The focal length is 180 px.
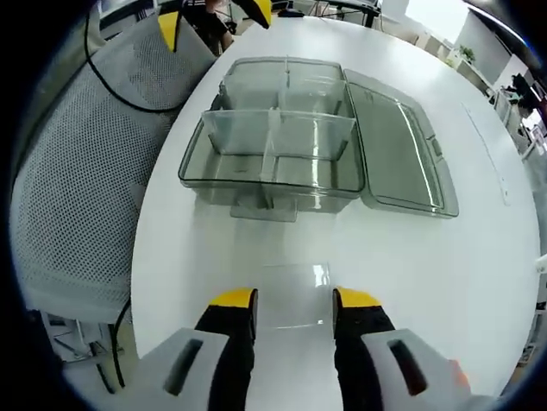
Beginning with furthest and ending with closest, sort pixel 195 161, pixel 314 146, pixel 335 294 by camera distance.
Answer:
pixel 314 146, pixel 195 161, pixel 335 294

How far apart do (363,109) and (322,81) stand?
51mm

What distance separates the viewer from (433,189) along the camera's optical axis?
122 mm

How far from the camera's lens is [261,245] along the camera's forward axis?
134 mm

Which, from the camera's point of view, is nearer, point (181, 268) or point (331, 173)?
point (181, 268)

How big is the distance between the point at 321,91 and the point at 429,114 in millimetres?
213

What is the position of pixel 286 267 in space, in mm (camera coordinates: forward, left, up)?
(127, -9, -45)

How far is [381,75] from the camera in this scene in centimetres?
21.5

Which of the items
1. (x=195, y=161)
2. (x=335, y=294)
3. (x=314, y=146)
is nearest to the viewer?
(x=335, y=294)

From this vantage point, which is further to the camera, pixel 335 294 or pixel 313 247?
pixel 313 247

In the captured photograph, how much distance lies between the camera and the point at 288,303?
11.7 centimetres

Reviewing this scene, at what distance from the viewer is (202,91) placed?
0.207 meters

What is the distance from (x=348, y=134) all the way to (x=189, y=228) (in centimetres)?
14.7

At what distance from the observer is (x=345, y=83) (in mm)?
124

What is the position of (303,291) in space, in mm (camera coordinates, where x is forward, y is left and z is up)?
(120, -21, -62)

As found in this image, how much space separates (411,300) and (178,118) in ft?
1.048

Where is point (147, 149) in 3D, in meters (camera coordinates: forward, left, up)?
(0.190, 0.167, 0.073)

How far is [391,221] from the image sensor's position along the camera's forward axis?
0.133 m

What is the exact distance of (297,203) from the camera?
0.122 meters

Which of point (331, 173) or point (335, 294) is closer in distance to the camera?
point (335, 294)

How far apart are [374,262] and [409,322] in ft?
0.233

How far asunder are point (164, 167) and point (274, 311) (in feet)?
0.563

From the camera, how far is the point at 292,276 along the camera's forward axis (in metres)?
0.124
